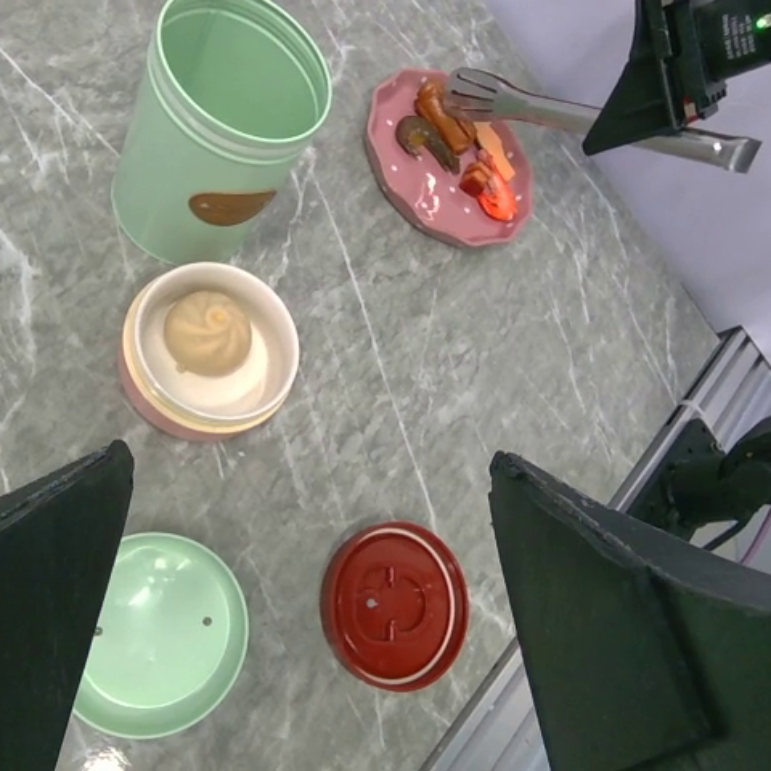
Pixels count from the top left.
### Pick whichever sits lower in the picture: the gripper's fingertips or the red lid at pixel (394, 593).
In the picture, the red lid at pixel (394, 593) appears lower than the gripper's fingertips.

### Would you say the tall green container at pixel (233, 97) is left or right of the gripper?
Confirmed: left.

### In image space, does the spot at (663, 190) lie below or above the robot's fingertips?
In the image, the spot at (663, 190) is above the robot's fingertips.

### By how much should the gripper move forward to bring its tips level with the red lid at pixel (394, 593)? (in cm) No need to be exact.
The red lid at pixel (394, 593) is 10 cm ahead.

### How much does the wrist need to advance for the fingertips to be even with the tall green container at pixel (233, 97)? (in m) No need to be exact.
0.34 m ahead.

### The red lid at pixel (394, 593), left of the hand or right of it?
Confirmed: right.

